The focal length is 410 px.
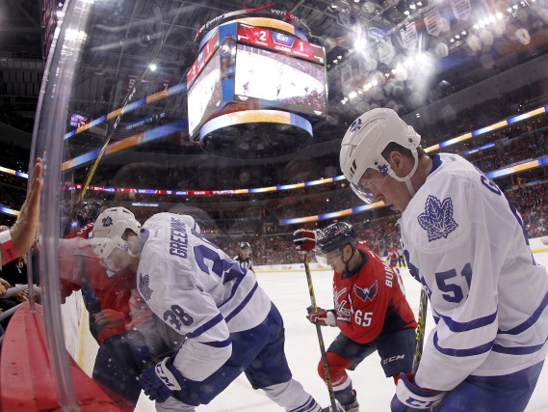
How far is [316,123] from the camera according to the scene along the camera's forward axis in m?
11.1

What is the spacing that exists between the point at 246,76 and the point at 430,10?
510 cm

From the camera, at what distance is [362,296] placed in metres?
2.06

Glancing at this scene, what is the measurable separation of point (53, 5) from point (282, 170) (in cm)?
1793

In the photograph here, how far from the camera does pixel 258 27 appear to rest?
9.17 m

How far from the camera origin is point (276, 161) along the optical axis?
20296 mm

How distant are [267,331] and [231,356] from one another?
20 centimetres

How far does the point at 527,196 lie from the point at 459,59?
5618 mm

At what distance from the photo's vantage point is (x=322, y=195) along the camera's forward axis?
2154 centimetres

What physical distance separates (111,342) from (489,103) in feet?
62.1

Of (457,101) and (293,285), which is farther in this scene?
(457,101)

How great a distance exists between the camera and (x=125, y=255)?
1.29 metres

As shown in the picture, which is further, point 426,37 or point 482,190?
point 426,37

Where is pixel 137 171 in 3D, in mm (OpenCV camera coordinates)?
(-442, -112, 1345)

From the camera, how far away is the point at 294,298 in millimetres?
6739

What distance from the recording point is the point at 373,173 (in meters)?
1.10

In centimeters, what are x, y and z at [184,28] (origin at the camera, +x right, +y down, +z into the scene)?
(-181, -359, 841)

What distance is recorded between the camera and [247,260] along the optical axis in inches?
218

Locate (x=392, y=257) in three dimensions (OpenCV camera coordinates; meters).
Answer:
(3.43, 1.48, 11.93)

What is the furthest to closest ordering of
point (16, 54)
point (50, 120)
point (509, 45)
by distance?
point (509, 45), point (16, 54), point (50, 120)

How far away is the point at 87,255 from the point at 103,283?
0.26 metres

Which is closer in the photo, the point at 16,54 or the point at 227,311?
the point at 227,311

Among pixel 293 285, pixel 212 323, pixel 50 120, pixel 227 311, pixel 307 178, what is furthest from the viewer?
pixel 307 178
